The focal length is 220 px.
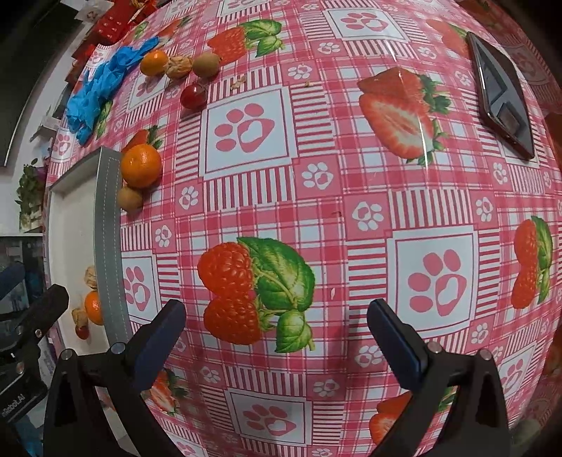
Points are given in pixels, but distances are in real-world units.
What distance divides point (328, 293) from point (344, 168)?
8.0 cm

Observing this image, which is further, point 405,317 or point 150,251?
point 150,251

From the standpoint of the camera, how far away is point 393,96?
0.114 meters

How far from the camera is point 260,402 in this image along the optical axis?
0.469 feet

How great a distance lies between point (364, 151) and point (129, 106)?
0.898ft

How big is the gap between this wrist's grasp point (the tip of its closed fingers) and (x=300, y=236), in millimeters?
42

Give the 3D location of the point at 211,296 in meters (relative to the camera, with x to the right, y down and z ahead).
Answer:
(-0.047, 0.041, 0.151)

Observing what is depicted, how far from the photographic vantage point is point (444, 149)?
0.106 metres

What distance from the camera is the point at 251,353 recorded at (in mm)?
144

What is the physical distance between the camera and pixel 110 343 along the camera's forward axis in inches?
5.79

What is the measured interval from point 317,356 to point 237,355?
60 mm

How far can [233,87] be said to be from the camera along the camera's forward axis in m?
0.146

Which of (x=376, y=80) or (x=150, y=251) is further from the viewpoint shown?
(x=150, y=251)

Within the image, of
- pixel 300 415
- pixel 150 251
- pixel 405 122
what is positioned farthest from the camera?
pixel 150 251

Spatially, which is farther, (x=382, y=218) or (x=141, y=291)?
(x=141, y=291)

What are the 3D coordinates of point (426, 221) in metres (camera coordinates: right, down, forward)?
(0.095, -0.012, 0.112)

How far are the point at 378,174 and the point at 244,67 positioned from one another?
0.482ft

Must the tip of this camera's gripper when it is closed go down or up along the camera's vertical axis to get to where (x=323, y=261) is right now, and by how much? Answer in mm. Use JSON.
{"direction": "up", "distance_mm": 24}

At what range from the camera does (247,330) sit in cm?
14.4

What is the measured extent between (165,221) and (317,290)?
0.131m

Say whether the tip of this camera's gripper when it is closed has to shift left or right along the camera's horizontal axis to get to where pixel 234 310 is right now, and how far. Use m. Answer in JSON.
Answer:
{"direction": "left", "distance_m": 0.031}

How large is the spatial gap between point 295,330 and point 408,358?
85 mm

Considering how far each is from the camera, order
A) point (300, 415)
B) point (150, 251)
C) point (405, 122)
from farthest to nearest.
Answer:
1. point (150, 251)
2. point (300, 415)
3. point (405, 122)

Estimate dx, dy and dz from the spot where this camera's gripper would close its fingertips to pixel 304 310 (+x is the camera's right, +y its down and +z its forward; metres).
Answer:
(0.017, 0.009, 0.005)

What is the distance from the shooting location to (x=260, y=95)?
0.141 m

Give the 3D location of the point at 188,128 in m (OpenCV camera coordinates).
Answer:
(-0.076, -0.098, 0.159)

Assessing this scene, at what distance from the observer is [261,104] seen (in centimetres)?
14.1
